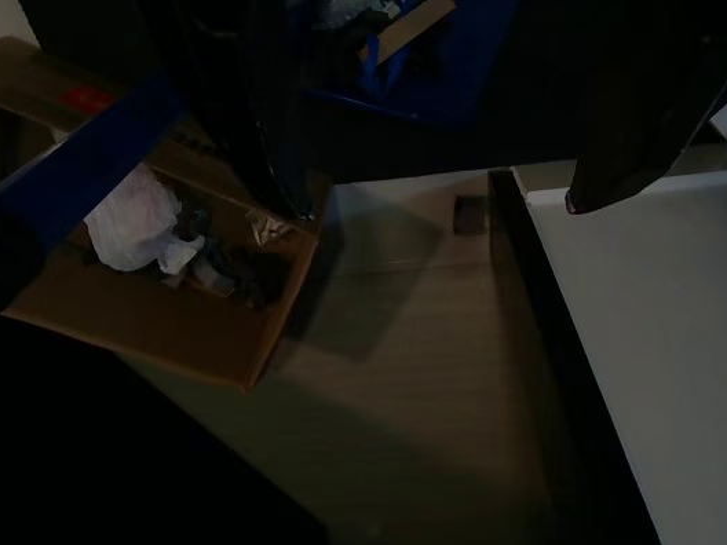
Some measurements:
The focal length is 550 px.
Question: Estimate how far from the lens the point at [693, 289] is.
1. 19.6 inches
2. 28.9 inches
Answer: 1

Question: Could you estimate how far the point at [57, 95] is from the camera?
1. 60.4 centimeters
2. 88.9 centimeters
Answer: 1

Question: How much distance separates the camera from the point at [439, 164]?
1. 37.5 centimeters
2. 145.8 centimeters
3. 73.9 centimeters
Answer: 3

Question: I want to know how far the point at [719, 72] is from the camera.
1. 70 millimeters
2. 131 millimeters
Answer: 1

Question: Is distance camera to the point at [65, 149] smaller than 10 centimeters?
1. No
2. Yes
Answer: 1

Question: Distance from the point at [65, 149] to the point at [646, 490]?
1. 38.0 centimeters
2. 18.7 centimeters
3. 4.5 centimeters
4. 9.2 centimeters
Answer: 1

